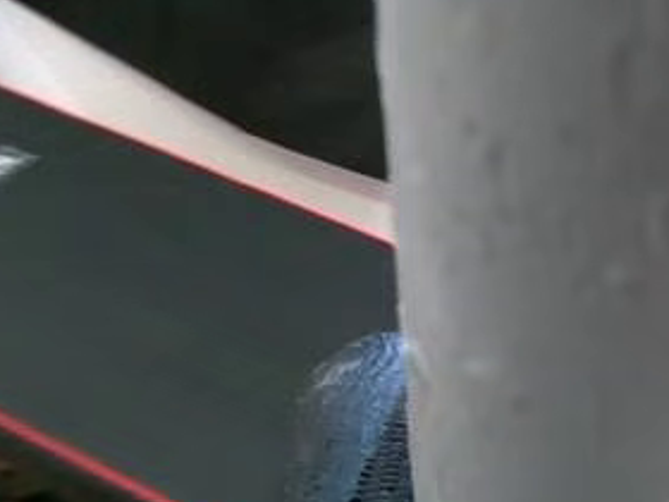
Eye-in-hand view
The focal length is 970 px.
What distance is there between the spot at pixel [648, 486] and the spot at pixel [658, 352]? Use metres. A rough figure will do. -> 0.01 m
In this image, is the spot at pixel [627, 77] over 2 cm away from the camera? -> yes
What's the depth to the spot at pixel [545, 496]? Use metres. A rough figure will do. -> 0.06 m
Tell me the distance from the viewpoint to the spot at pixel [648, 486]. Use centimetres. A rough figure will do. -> 6 cm
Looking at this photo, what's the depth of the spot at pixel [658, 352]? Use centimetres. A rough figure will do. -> 5 cm
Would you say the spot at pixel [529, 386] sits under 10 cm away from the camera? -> yes
